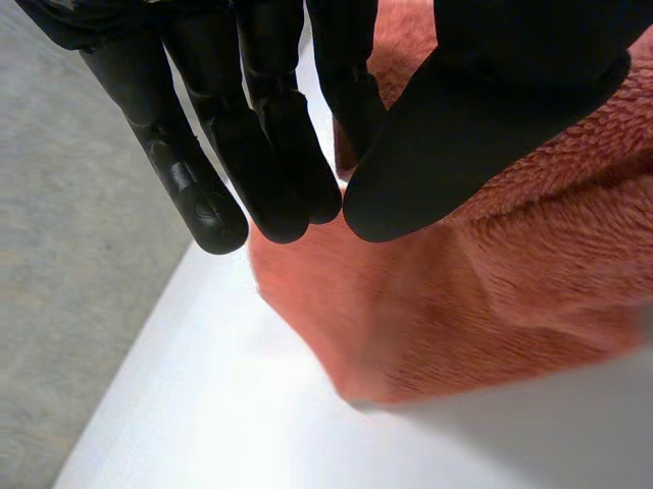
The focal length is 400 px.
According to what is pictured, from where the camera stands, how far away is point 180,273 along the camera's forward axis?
1.967 feet

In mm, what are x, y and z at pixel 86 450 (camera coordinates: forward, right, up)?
(521, -317, -267)

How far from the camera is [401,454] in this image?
18.6cm

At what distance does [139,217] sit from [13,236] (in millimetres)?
152

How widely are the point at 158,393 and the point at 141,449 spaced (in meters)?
0.06

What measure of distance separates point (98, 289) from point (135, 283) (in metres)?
0.05

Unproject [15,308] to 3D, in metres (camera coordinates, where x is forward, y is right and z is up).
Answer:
(0.521, -0.410, -0.079)

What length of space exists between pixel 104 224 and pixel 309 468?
19.23 inches

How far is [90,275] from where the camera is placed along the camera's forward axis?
564 millimetres

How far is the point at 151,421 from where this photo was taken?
41.2 centimetres

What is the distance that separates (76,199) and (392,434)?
54.1 cm

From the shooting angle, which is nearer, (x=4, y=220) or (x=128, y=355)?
(x=4, y=220)

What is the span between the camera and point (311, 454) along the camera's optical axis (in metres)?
0.23

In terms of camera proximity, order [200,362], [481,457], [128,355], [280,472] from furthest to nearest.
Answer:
[128,355]
[200,362]
[280,472]
[481,457]

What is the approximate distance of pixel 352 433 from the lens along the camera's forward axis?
0.21 m

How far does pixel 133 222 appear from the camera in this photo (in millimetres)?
589

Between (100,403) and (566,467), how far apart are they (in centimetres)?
62.3

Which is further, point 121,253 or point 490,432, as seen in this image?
point 121,253

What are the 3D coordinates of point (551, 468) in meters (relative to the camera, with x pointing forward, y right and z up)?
(0.143, 0.081, -0.080)

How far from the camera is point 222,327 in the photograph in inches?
15.44

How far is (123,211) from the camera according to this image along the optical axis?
0.58 metres

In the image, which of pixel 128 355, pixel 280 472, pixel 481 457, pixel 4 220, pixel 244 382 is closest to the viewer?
pixel 481 457

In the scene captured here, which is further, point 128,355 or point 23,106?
point 128,355
